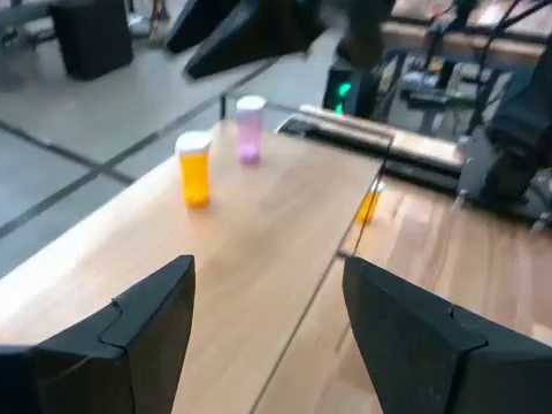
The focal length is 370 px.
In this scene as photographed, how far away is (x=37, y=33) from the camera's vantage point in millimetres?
2944

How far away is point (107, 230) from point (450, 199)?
1.733ft

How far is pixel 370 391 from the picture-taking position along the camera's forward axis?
1.194 ft

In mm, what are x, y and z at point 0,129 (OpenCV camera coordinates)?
(-1775, -502, 2235)

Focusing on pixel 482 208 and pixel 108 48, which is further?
pixel 108 48

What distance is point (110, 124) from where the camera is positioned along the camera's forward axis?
7.814 feet

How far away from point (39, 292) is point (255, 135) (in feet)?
0.782

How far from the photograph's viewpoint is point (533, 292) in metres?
0.481

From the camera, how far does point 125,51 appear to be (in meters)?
3.105

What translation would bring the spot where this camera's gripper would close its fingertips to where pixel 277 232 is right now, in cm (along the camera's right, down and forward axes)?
(0.1, 0.1, 20.0)

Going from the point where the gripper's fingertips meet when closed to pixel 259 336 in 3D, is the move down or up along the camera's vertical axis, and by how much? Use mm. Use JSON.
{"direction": "down", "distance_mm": 62}

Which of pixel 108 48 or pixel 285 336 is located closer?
pixel 285 336

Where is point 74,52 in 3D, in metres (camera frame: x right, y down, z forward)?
(-1.570, -1.205, 2.756)

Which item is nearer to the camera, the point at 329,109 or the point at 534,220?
the point at 534,220

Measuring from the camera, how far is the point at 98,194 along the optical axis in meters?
1.830

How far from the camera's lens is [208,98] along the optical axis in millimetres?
2795

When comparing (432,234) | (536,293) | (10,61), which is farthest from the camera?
(10,61)

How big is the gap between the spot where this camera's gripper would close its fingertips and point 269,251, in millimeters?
184

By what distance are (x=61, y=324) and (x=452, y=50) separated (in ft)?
5.304

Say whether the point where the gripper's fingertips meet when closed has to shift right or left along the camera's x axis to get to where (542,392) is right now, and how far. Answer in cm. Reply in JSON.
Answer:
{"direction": "right", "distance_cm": 3.3}

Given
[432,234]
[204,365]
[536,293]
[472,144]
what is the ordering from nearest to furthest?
1. [204,365]
2. [536,293]
3. [432,234]
4. [472,144]

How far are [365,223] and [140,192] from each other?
13.30 inches

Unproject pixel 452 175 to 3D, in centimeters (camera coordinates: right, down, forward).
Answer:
(29.4, -5.3, 65.1)

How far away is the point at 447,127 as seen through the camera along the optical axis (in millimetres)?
2507

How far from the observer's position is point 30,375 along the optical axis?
32 millimetres

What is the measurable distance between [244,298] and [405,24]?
162.3cm

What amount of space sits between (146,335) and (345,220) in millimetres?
281
